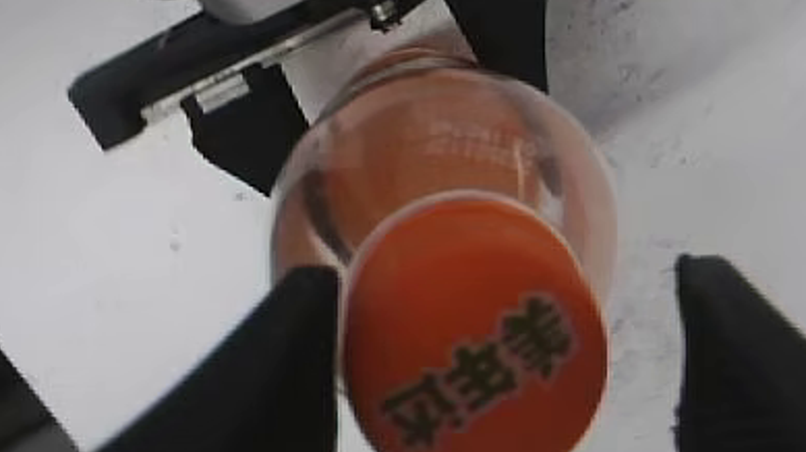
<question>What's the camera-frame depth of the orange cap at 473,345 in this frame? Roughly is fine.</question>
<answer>110 mm</answer>
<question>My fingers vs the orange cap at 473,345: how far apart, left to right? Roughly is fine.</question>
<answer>left by 4 mm</answer>
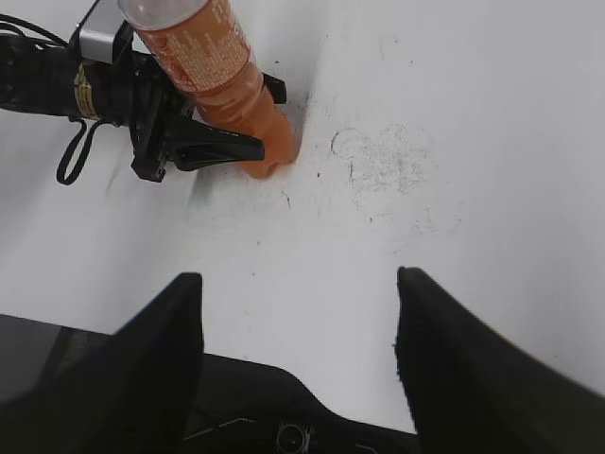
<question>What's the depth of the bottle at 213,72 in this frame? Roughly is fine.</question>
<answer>281 mm</answer>
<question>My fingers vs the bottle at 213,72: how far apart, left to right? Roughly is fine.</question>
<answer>left by 49 mm</answer>
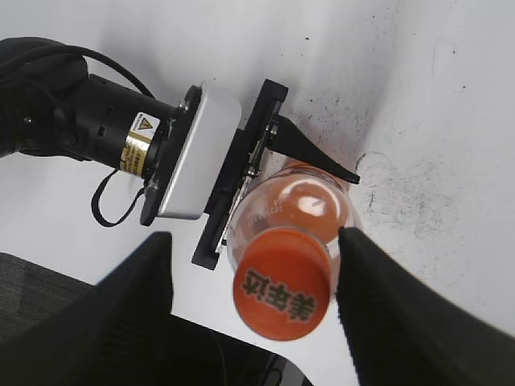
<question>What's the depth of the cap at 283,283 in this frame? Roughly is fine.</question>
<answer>111 mm</answer>
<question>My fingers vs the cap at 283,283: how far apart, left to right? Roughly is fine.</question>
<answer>right by 8 mm</answer>
